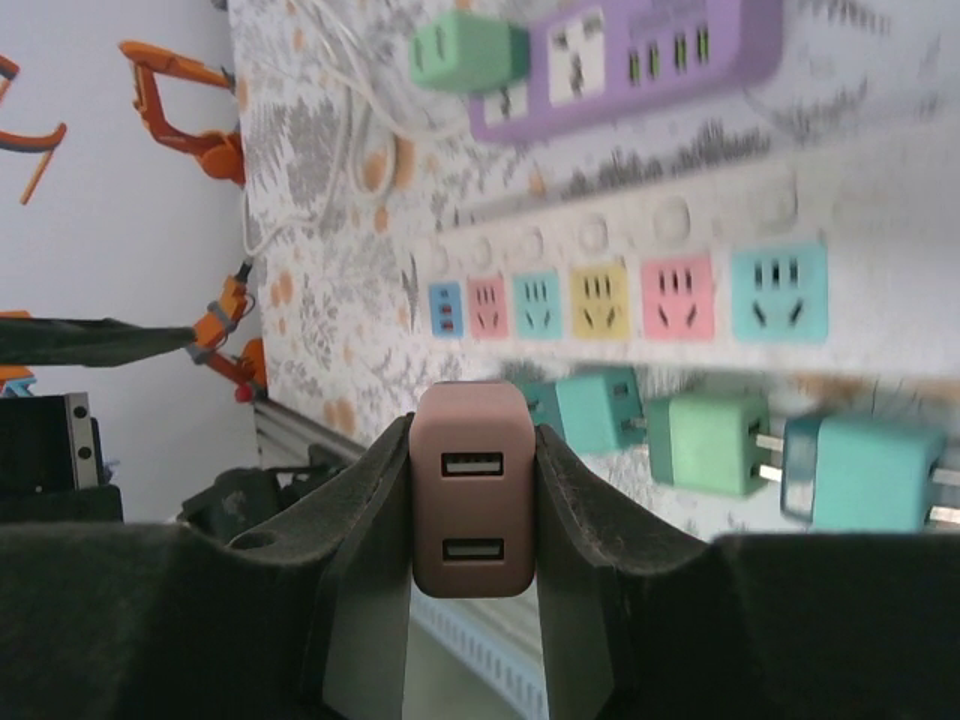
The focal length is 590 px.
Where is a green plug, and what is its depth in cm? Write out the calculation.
Position in the image: (465, 53)
Edges: (410, 52), (528, 52)
Apparent span = 528 − 410 = 118 px
Actual span ≈ 5.7 cm
Depth = focal length × actual span / apparent span = 590 × 5.7 / 118 = 28.5 cm
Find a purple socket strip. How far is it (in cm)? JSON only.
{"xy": [608, 59], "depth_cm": 25.2}
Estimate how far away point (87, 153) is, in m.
0.682
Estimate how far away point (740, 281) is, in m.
0.220
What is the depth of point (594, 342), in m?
0.281
